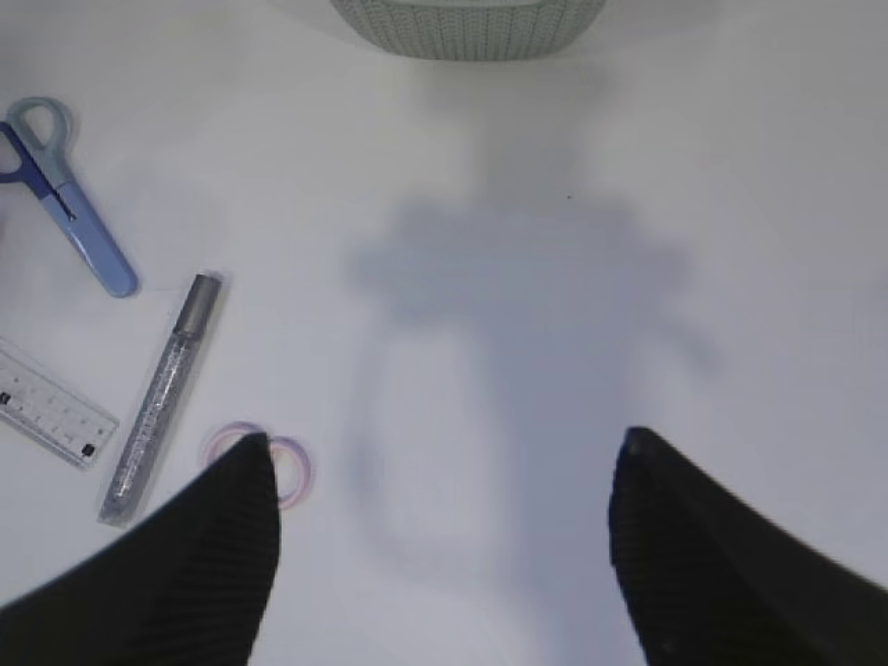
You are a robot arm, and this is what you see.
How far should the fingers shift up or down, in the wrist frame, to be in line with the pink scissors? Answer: 5.6 inches down
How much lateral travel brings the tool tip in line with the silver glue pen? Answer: 5.4 inches to the left
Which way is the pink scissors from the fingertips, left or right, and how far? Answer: 2.6 inches to the left
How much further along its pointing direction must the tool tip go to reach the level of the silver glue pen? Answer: 7.7 inches
